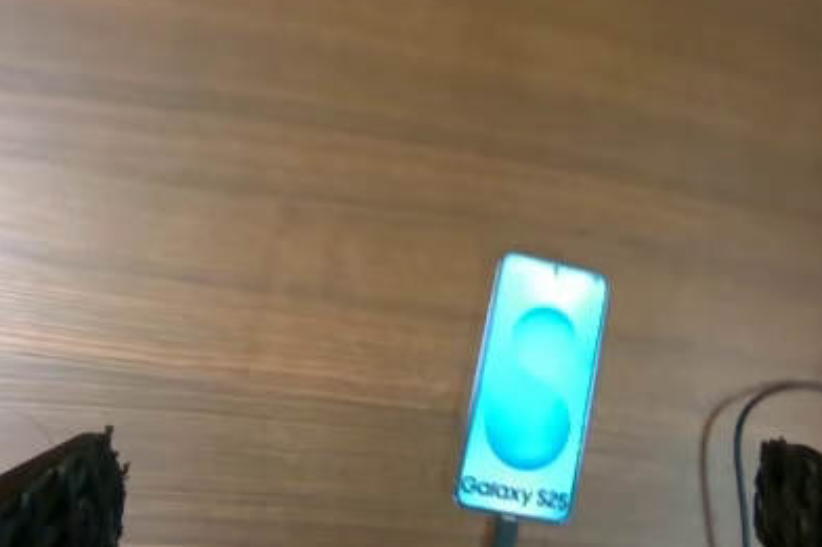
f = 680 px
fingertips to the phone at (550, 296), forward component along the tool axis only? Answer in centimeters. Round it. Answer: About 28 cm
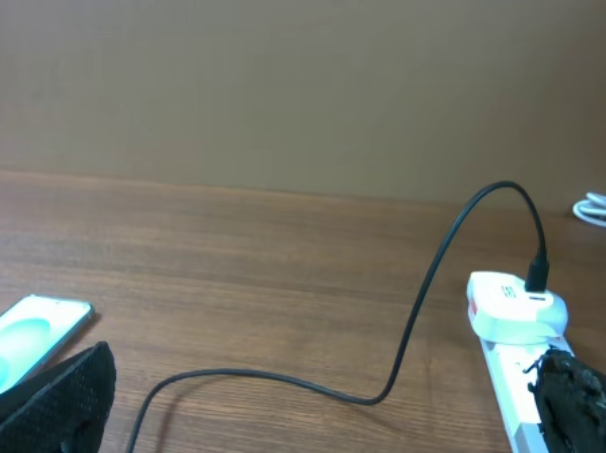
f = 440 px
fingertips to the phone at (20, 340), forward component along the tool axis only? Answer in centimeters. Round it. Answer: About 19 cm
